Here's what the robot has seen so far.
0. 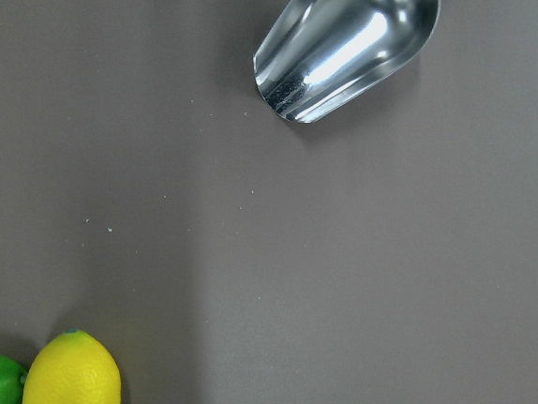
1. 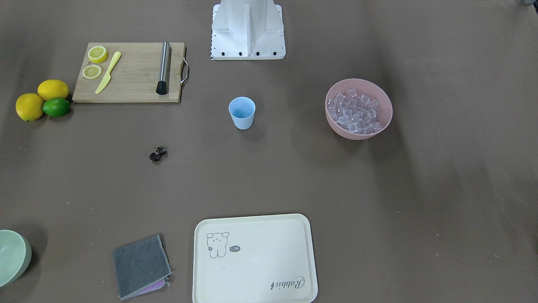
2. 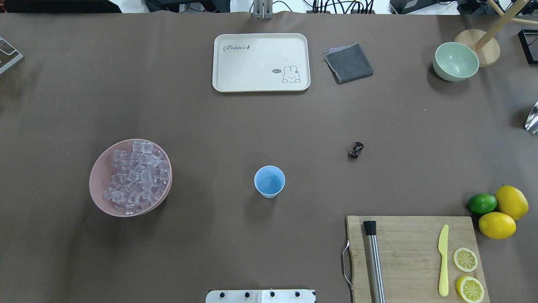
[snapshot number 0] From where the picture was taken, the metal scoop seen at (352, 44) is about 32 cm away.
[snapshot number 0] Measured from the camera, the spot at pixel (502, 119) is 35 cm away.
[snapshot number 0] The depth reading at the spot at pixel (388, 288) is 36 cm.
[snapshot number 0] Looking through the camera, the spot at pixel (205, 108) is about 35 cm away.
